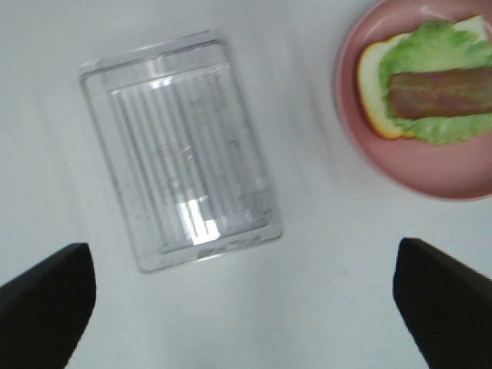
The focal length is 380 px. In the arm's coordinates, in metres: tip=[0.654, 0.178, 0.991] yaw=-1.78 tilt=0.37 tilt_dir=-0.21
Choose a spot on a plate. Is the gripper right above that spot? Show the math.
Plate: pixel (455, 171)
Where the gripper would land: (239, 199)
Error right in the picture ~ 0.213 m
Error up in the picture ~ 0.032 m
Picture right, in the arm's axes = (cos(yaw), sin(yaw)) = (cos(-1.78), sin(-1.78)) = (-0.208, -0.978)
Picture up, in the arm's axes = (-sin(yaw), cos(yaw)) = (0.978, -0.208)
Move = error right * picture right + error up * picture up = 0.213 * (-0.208, -0.978) + 0.032 * (0.978, -0.208) = (-0.013, -0.215) m
Goal = tip + move = (0.654, 0.178) + (-0.013, -0.215) = (0.641, -0.037) m
Distance to move = sqrt((-0.013)**2 + (-0.215)**2) = 0.215 m
Lined up (within 0.02 m)? 0.215 >= 0.02, so no
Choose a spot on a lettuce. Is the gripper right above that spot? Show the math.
Lettuce: pixel (434, 48)
Where the gripper would land: (239, 199)
Error right in the picture ~ 0.181 m
Error up in the picture ~ 0.147 m
Picture right, in the arm's axes = (cos(yaw), sin(yaw)) = (cos(-1.78), sin(-1.78)) = (-0.208, -0.978)
Picture up, in the arm's axes = (-sin(yaw), cos(yaw)) = (0.978, -0.208)
Move = error right * picture right + error up * picture up = 0.181 * (-0.208, -0.978) + 0.147 * (0.978, -0.208) = (0.106, -0.208) m
Goal = tip + move = (0.654, 0.178) + (0.106, -0.208) = (0.760, -0.030) m
Distance to move = sqrt(0.106**2 + (-0.208)**2) = 0.233 m
Lined up (within 0.02 m)? 0.233 >= 0.02, so no
